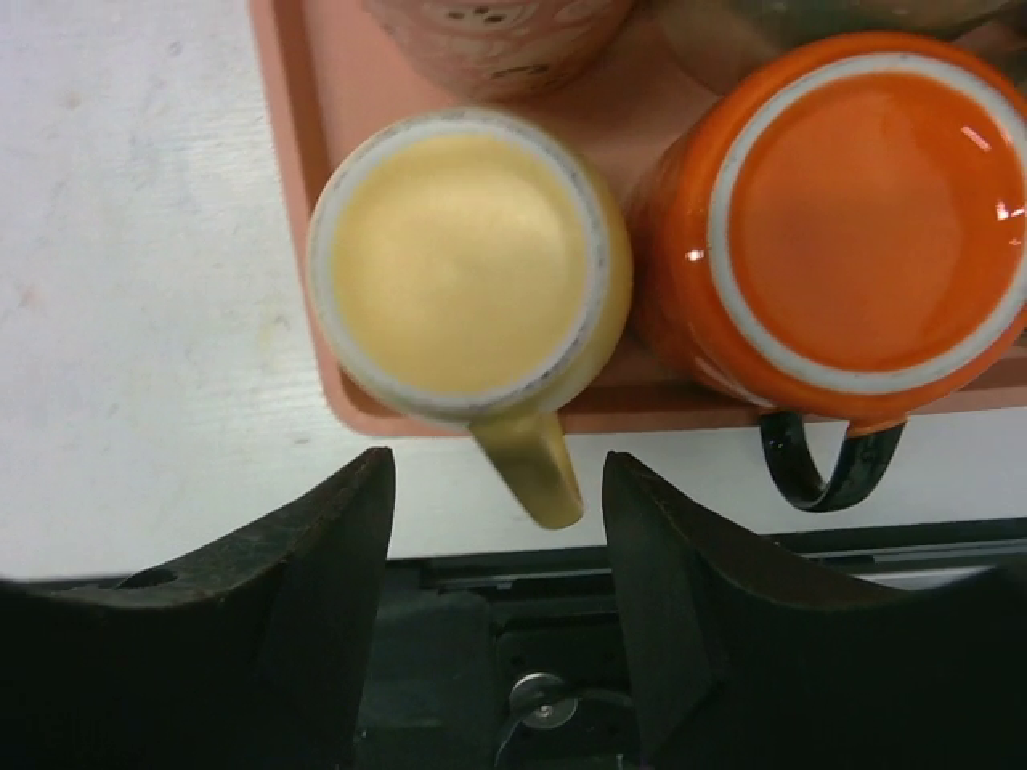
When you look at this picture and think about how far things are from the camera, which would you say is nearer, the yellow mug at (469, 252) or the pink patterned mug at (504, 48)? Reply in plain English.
Of the yellow mug at (469, 252) and the pink patterned mug at (504, 48), the shallower in depth is the yellow mug.
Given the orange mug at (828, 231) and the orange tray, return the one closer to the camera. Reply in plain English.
Comparing the orange mug at (828, 231) with the orange tray, the nearer to the camera is the orange mug.
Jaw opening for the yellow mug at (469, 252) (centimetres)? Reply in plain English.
A grasp on the yellow mug at (469, 252) requires a jaw opening of about 6 centimetres.
